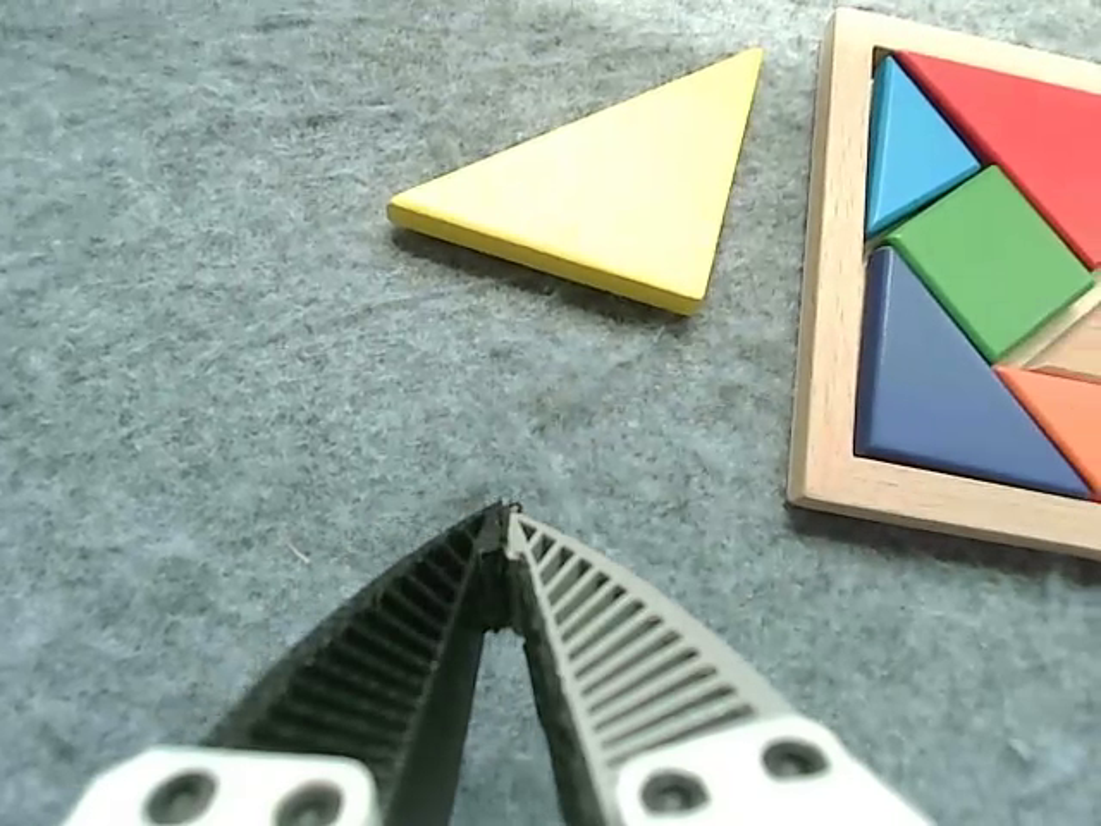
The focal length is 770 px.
Which way would a fan aimed from the green square at the yellow triangle at (609, 202) push the air, right or left as seen by the camera?
left
Split the photo with one vertical cut so the green square and the yellow triangle at (609, 202) land in different parts: is the yellow triangle at (609, 202) in the right or left part?
left
If you push the dark-blue triangle at (934, 408) toward the centre of the photo, on which side of it are you, right or left?
right
